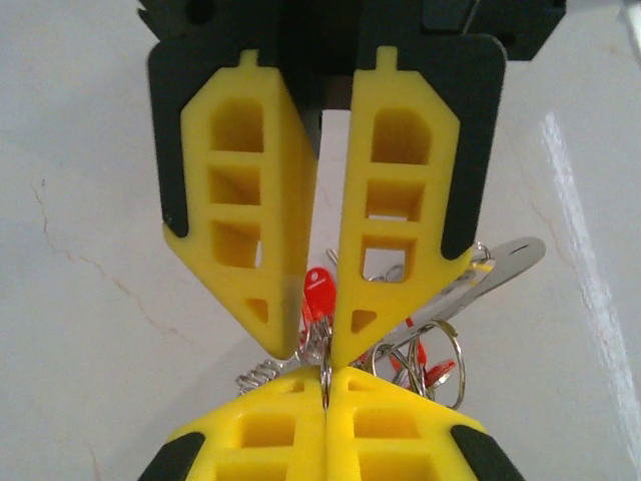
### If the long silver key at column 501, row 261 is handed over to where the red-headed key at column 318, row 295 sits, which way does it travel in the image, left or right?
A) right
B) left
B

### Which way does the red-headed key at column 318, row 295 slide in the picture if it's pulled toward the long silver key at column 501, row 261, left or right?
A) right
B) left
A

